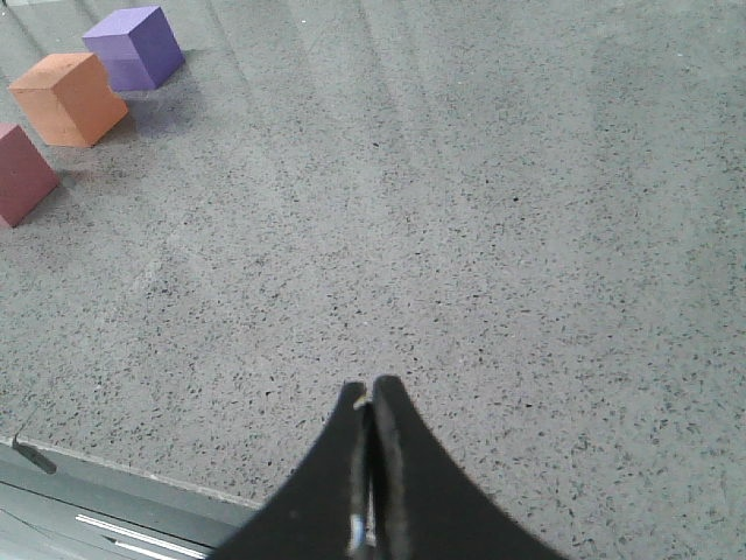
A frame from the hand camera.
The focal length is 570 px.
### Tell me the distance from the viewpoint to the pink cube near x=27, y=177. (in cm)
47.3 cm

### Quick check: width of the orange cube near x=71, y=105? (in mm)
83 mm

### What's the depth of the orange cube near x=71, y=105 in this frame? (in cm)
51.2 cm

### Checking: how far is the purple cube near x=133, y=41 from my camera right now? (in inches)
22.1 in

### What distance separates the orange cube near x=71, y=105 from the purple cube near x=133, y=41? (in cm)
9.6 cm

